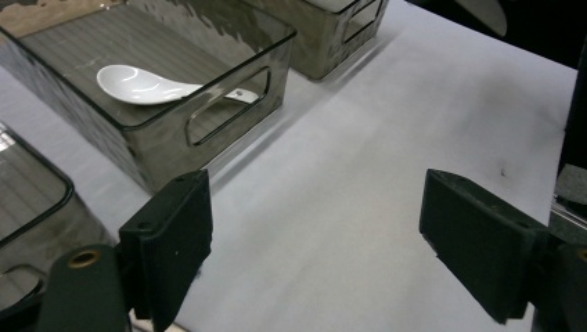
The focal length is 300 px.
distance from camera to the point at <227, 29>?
Approximately 28.3 cm.
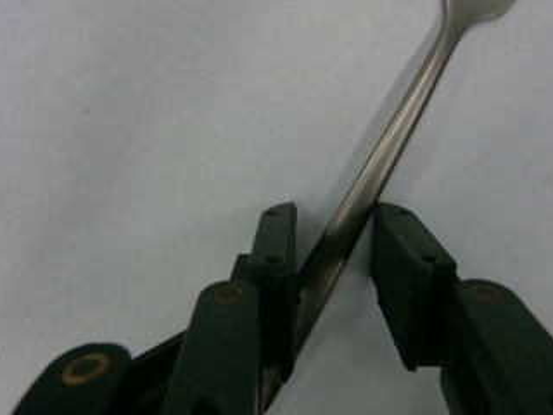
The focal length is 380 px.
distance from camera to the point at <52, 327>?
Approximately 11.7 cm.
